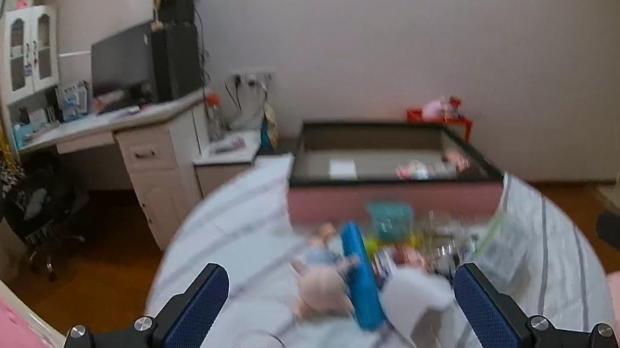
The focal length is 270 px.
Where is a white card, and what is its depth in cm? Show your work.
Position in the image: (343, 169)
Edges: (328, 168), (356, 169)
Apparent span = √((356 − 328)² + (169 − 168)²) = 28 px
Actual span ≈ 3.9 cm
Distance = focal length × actual span ÷ apparent span = 270 × 3.9 ÷ 28 = 37.6 cm
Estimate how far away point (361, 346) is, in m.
0.182
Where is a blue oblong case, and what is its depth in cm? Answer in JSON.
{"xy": [362, 278], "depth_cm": 22.1}
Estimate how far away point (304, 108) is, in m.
1.449
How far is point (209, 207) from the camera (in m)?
0.344
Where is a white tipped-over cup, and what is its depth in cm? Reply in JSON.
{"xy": [416, 300], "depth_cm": 17.6}
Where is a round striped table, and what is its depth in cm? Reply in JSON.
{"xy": [240, 223], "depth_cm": 31.5}
